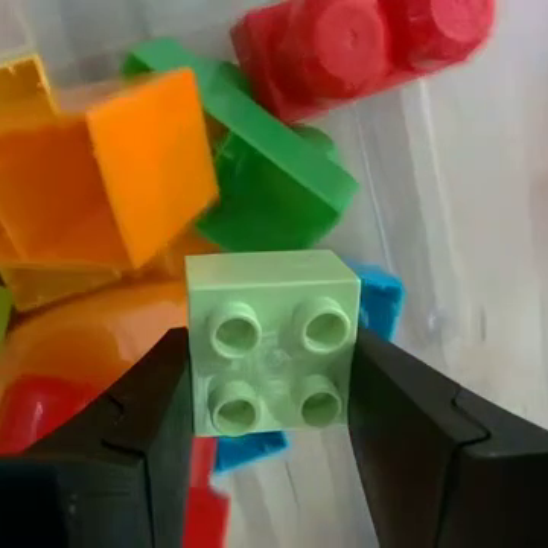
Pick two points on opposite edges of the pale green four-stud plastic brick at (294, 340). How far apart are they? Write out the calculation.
True span: about 3.1 cm
Edge pixels: (191, 346), (355, 338)
Apparent span = sqrt((355 - 191)^2 + (346 - 338)^2) = 164 px
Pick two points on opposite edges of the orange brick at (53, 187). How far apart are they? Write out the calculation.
True span: about 3.0 cm
Edge pixels: (39, 118), (69, 266)
Apparent span = sqrt((69 - 39)^2 + (266 - 118)^2) = 151 px
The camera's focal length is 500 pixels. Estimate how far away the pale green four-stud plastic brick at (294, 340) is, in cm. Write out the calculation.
Distance = focal length * true span / apparent span = 500 * 3.1 / 164 = 9.5 cm
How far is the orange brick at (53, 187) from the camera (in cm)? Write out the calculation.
Distance = focal length * true span / apparent span = 500 * 3.0 / 151 = 9.9 cm
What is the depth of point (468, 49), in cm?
12.7
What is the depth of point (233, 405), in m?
0.096
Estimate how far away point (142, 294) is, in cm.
14.6
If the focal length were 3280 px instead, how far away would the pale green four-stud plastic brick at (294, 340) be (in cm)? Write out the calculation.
Distance = focal length * true span / apparent span = 3280 * 3.1 / 164 = 62.0 cm
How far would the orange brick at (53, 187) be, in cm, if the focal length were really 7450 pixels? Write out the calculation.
Distance = focal length * true span / apparent span = 7450 * 3.0 / 151 = 148.0 cm
